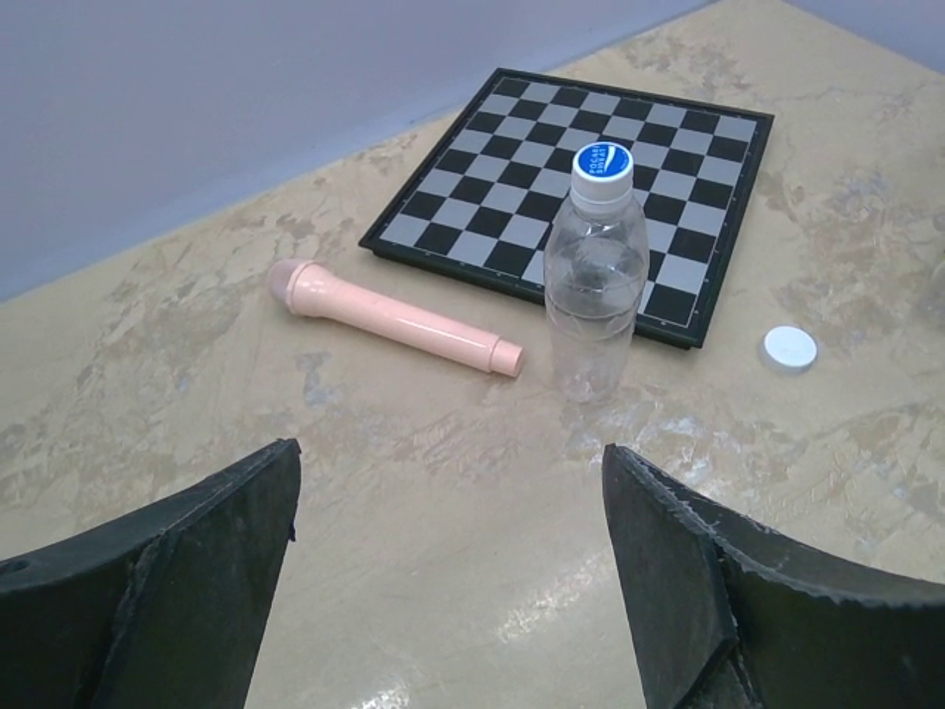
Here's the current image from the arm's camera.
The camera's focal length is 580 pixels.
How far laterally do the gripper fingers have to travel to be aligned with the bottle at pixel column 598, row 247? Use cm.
right: 7.1 cm

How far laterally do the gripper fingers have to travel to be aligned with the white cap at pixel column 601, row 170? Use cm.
right: 6.7 cm

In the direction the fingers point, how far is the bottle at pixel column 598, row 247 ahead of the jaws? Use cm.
16.7 cm

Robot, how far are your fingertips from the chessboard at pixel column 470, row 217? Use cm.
42.4 cm

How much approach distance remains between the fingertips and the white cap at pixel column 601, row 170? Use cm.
17.2 cm

